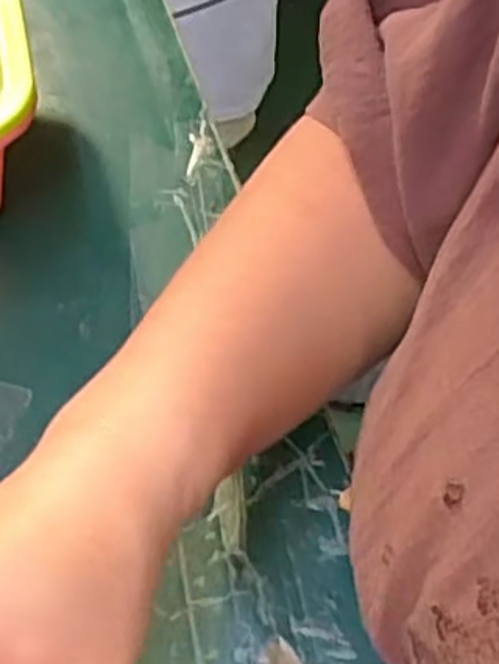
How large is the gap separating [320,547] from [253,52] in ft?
2.609

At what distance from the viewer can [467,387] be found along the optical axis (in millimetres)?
218

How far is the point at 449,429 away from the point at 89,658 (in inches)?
4.05

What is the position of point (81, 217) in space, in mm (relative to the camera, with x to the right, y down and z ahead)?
(-80, -55, 428)

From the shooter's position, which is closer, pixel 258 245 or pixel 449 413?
pixel 449 413

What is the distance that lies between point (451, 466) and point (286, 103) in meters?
0.962

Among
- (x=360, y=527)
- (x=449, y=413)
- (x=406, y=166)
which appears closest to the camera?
(x=449, y=413)

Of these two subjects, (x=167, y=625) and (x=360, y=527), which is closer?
(x=360, y=527)

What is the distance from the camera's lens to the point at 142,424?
0.247m

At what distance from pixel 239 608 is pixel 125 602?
10.4 cm

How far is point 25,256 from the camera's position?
41.5 cm

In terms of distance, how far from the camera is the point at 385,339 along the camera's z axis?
0.326 m

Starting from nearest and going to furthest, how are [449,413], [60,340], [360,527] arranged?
1. [449,413]
2. [360,527]
3. [60,340]

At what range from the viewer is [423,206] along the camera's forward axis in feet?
0.944

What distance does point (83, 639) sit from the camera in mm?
207

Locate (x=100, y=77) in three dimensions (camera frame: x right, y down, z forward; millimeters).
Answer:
(-80, -138, 486)

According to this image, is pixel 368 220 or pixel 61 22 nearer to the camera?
pixel 368 220

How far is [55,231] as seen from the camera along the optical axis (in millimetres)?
424

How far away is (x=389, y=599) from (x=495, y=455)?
0.201 ft

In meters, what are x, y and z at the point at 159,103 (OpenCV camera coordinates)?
(-0.046, -0.118, 0.463)

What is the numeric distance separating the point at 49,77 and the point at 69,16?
55mm

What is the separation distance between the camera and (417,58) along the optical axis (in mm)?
269

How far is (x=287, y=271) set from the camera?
29.5 cm
